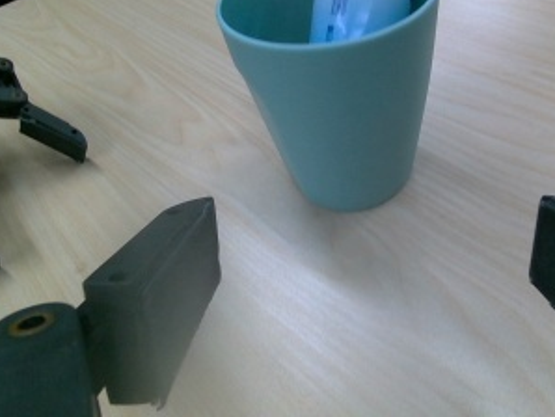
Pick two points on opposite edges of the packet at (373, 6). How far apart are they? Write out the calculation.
Real size ≈ 3.8 cm
Edge pixels: (313, 6), (410, 6)
Size in pixels = 410 - 313 = 97 px
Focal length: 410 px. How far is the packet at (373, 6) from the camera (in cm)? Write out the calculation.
Depth = focal length × real size / size in pixels = 410 × 3.8 / 97 = 16.1 cm
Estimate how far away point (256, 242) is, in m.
0.205
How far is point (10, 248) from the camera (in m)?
0.222
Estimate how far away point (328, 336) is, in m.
0.171
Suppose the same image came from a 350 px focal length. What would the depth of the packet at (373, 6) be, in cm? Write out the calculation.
Depth = focal length × real size / size in pixels = 350 × 3.8 / 97 = 13.7 cm
